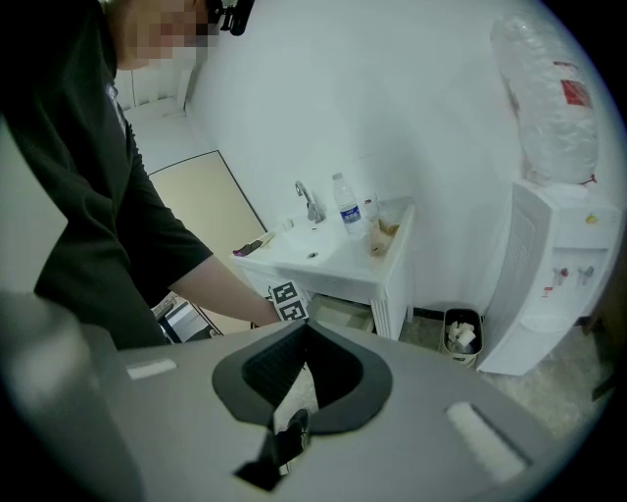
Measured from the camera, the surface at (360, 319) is 49.7 cm away.
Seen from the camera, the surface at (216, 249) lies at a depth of 121.0 cm.
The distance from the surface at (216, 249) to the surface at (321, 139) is 121.7 cm.
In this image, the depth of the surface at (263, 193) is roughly 118.8 cm.
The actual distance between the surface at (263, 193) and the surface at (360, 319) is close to 116.6 cm.
